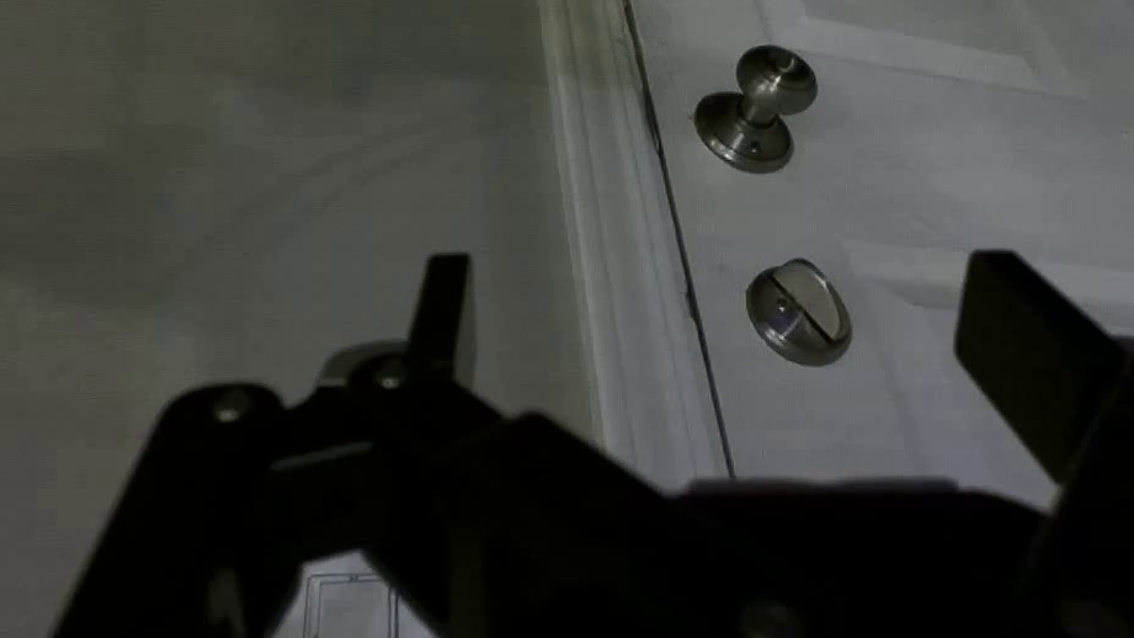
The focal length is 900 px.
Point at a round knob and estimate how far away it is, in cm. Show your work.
Pixel: (775, 83)
Opposite edges: (739, 89), (814, 72)
Size in pixels = sqrt((814 - 739)^2 + (89 - 72)^2) = 77 px
Physical size: about 4.7 cm
Depth = focal length * physical size / size in pixels = 900 * 4.7 / 77 = 54.9 cm
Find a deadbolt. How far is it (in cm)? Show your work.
Pixel: (799, 312)
Opposite edges: (766, 270), (833, 361)
Size in pixels = sqrt((833 - 766)^2 + (361 - 270)^2) = 113 px
Physical size: about 6.2 cm
Depth = focal length * physical size / size in pixels = 900 * 6.2 / 113 = 49.4 cm
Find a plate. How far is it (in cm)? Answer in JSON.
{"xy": [351, 612], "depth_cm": 34.0}
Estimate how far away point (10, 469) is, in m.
0.342
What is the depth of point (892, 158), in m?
0.642
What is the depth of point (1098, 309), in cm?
60.6
